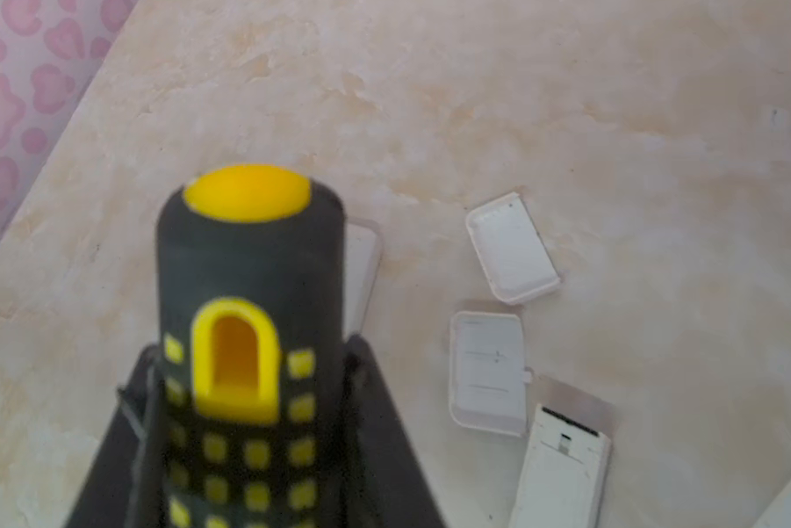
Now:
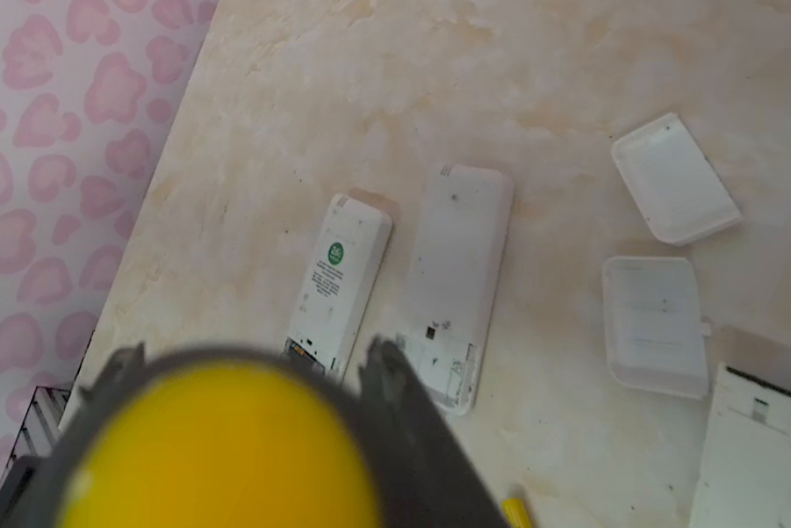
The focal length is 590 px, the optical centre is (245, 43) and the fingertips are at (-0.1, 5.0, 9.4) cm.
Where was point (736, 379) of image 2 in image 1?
[548, 417]
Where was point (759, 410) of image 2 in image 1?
[564, 444]
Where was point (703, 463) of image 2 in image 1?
[519, 491]
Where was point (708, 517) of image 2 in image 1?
out of view
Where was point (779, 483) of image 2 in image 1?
[574, 504]
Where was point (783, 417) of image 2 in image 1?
[581, 449]
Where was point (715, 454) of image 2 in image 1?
[529, 482]
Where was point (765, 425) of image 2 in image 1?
[568, 456]
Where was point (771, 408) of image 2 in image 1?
[572, 442]
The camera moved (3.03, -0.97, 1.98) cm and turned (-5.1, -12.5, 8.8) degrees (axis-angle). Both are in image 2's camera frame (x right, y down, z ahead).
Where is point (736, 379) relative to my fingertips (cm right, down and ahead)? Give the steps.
In image 1: (548, 417)
Lens distortion: small, but non-square pixels can throw off triangulation
Depth by eye ≈ 23.3 cm
Right of the camera ≈ 19.4 cm
Down from the camera ≈ 12.4 cm
Offset = (right, down, depth) − fingertips = (19.4, 12.4, 23.3) − (-0.1, 5.0, 9.4) = (19.5, 7.4, 13.9) cm
Between the fingers? no
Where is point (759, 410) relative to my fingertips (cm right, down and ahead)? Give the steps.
In image 1: (564, 444)
Lens distortion: small, but non-square pixels can throw off triangulation
Depth by eye ≈ 22.6 cm
Right of the camera ≈ 19.8 cm
Down from the camera ≈ 13.2 cm
Offset = (right, down, depth) − fingertips = (19.8, 13.2, 22.6) − (-0.1, 5.0, 9.4) = (19.9, 8.2, 13.2) cm
Between the fingers? no
